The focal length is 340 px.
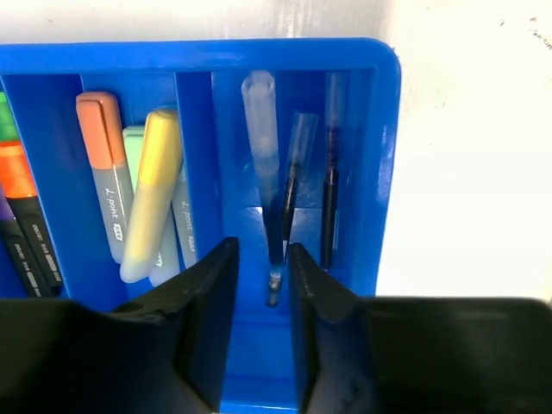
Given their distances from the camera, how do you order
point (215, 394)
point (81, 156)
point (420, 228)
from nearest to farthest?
point (215, 394), point (81, 156), point (420, 228)

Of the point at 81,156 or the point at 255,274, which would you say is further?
the point at 255,274

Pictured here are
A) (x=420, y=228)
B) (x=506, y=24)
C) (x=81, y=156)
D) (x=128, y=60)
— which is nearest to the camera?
(x=128, y=60)

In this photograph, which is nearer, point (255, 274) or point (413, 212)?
point (413, 212)

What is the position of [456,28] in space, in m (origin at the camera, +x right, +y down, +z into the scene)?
(0.100, -0.100, 0.184)

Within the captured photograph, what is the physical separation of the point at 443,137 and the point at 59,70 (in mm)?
203

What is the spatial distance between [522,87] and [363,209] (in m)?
0.137

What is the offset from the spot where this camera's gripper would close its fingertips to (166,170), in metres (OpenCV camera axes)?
(-0.055, -0.039, 0.038)

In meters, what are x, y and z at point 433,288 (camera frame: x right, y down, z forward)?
(0.118, 0.059, 0.253)

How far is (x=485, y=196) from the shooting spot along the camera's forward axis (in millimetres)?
221

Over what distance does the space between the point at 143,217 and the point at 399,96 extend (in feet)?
0.506

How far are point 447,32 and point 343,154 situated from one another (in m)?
0.087

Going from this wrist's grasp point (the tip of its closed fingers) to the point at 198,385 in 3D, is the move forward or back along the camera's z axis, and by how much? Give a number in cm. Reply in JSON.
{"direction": "back", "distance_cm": 7.7}

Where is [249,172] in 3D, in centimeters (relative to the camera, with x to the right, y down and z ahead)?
(-1.7, -2.4, 22.4)

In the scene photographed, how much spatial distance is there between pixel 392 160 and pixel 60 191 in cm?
17.9

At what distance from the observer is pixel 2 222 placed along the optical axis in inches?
9.23

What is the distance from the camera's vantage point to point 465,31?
0.185 meters

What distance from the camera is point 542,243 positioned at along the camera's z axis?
232mm

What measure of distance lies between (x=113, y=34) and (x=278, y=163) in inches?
4.92

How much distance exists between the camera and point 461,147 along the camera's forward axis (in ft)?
0.689

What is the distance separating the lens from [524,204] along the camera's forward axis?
0.222 m

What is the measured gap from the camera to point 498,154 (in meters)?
0.210

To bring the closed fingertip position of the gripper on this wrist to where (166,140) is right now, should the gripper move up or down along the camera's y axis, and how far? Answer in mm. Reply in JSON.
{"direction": "up", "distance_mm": 53}

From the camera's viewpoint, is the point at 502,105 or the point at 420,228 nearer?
the point at 502,105

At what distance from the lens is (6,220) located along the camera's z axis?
0.233 m

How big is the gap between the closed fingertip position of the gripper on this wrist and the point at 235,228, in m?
0.094

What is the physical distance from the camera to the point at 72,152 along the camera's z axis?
20.2cm
